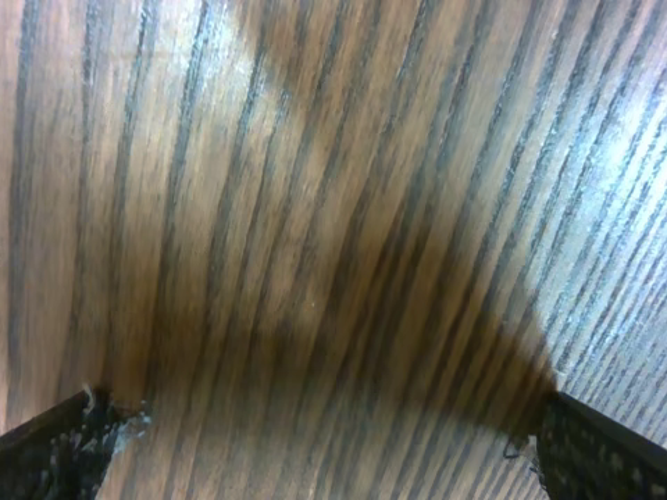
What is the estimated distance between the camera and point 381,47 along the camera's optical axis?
70 millimetres

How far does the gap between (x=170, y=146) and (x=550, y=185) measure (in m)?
0.07

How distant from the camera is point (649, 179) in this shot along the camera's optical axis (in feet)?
0.26

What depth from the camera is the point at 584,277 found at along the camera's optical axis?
0.09 m

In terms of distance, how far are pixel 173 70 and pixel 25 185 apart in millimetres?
34

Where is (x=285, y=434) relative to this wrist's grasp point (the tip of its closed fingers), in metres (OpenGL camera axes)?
(-0.010, -0.006, -0.004)

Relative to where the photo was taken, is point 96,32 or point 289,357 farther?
point 289,357

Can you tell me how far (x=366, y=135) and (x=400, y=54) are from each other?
0.53 inches

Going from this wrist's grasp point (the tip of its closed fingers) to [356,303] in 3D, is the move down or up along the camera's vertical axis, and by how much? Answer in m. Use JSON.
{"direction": "up", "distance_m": 0.024}

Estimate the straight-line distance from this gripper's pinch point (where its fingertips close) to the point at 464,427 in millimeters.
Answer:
30

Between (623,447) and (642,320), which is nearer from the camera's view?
(623,447)

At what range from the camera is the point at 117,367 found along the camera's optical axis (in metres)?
0.09

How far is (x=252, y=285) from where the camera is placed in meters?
0.09

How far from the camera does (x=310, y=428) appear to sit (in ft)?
0.32

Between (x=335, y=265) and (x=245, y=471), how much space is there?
0.183 ft

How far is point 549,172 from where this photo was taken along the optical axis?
0.08 meters

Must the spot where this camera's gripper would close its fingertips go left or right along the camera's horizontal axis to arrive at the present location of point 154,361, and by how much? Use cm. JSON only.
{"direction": "left", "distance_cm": 3.6}

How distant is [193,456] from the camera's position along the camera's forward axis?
0.10m

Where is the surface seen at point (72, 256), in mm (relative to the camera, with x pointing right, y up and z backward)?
(-48, -1, -83)

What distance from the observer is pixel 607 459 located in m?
0.07

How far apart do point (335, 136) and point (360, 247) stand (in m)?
0.02

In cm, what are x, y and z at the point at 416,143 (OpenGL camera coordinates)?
(1.4, 1.8, -7.6)

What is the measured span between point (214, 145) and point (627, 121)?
0.226 feet

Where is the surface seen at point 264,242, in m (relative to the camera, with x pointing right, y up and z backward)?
(-0.012, 0.001, -0.082)

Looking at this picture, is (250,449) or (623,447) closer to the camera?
(623,447)
